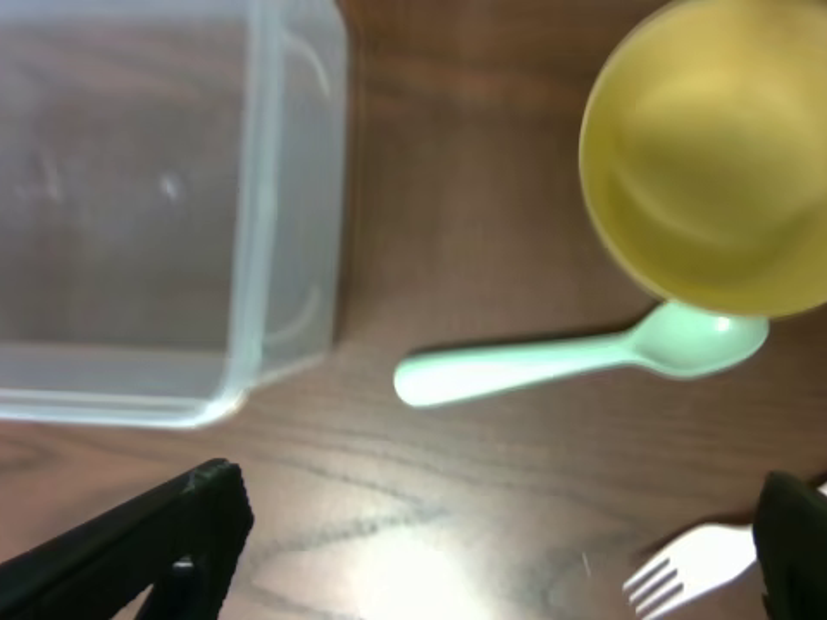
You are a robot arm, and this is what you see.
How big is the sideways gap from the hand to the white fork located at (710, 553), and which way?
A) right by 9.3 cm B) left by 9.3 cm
A

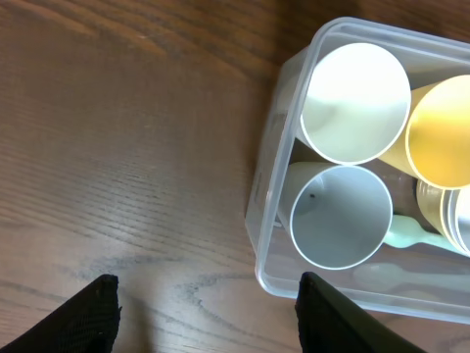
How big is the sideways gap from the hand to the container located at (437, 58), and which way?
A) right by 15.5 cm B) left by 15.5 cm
A

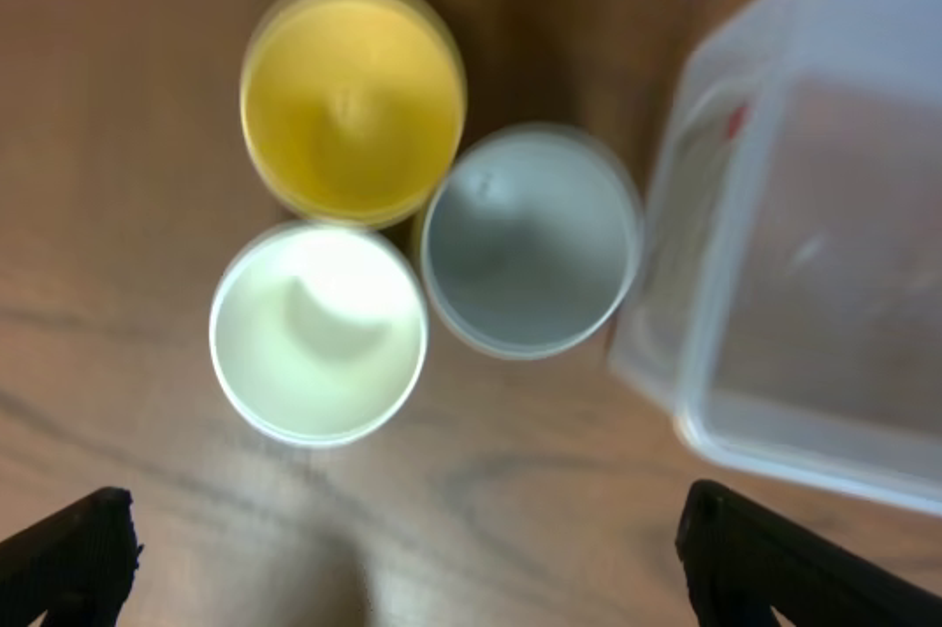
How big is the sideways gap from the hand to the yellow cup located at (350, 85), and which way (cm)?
Left by 2.0 cm

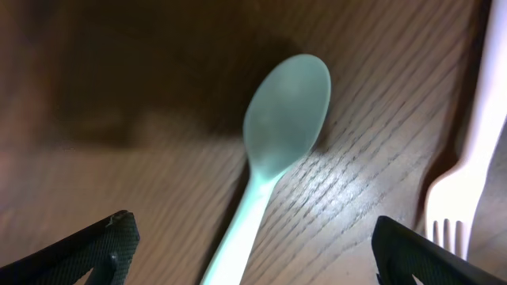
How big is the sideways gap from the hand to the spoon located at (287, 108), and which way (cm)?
Right by 1.5 cm

